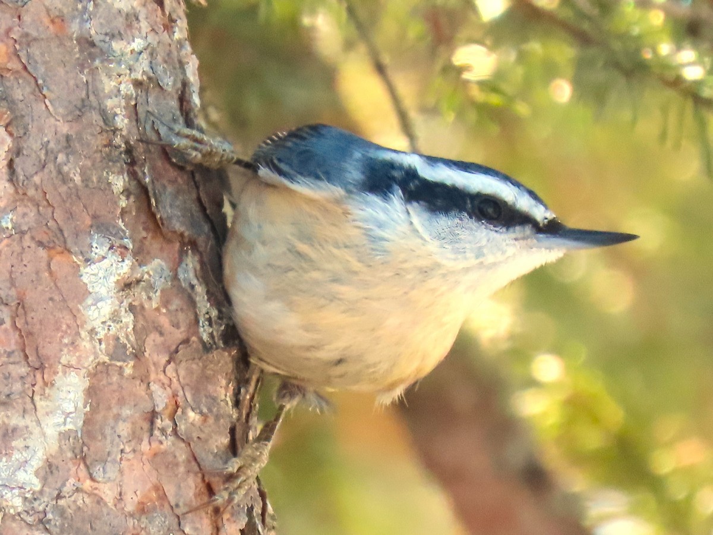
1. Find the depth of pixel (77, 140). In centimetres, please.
Pixel (77, 140) sits about 17.3 cm away.
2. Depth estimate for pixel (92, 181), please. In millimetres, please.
Around 174 mm.
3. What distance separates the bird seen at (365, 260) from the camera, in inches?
Depth: 7.3 in.
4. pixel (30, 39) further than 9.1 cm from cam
yep
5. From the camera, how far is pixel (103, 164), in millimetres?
Close to 175 mm.
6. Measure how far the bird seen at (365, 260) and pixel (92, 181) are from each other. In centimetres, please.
The distance is about 4.0 cm.
